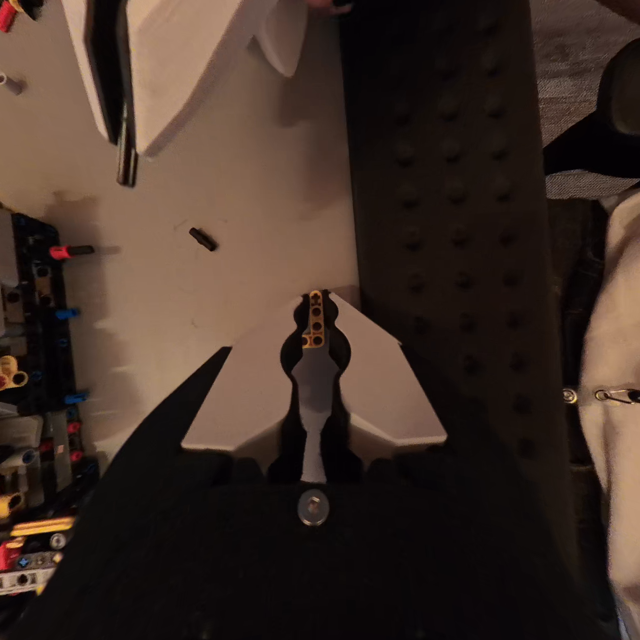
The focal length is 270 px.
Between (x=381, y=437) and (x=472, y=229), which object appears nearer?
(x=381, y=437)

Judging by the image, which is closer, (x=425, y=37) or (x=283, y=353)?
(x=283, y=353)

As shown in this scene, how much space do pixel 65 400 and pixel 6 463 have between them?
3.3 centimetres

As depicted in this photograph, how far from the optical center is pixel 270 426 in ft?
0.222

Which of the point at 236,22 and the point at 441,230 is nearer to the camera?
the point at 236,22

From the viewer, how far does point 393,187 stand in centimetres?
13.7

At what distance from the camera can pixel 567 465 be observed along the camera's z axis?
0.441 feet

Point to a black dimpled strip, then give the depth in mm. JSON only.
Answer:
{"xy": [450, 242], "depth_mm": 136}

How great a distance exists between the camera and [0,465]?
0.426 feet

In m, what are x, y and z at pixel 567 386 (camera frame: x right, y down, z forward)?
(0.162, 0.044, 0.176)

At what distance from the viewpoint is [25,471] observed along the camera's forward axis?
13.9cm

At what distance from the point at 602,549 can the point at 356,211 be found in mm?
254

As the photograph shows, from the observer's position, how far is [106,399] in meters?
0.157

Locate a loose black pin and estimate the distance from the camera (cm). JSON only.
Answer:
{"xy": [203, 239], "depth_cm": 15.2}

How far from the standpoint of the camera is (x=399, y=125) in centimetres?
13.7

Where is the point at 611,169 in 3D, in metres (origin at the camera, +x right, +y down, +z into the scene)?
(0.298, -0.154, 0.275)

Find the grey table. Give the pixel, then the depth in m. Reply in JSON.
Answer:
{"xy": [242, 194], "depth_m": 0.158}

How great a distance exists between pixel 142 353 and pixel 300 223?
0.120 metres

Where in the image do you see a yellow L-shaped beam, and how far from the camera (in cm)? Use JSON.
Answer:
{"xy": [316, 320], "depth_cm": 14.8}

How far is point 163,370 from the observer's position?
15.7cm

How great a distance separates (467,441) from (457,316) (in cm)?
8.4
